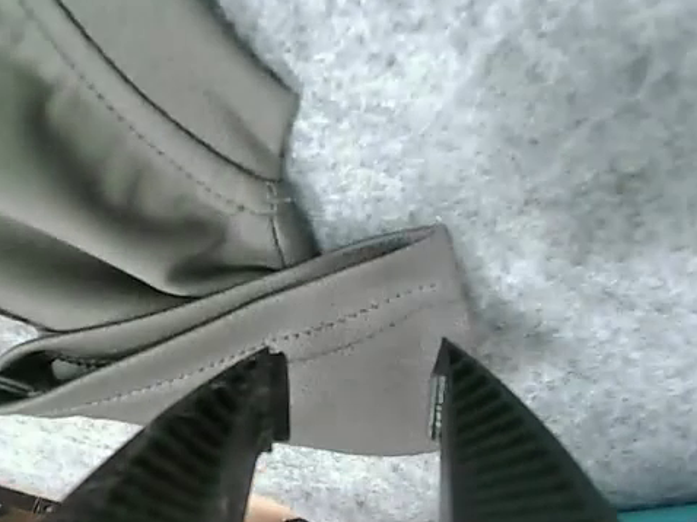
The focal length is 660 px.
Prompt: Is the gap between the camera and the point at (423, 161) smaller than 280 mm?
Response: Yes.

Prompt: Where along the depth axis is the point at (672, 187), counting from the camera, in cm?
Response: 12.7 cm.

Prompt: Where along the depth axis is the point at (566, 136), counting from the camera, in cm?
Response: About 12.1 cm.

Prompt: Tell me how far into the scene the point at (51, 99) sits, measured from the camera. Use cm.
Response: 12.8 cm.

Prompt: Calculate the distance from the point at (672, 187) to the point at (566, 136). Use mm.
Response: ~24 mm

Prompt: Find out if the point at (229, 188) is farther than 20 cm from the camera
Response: No.

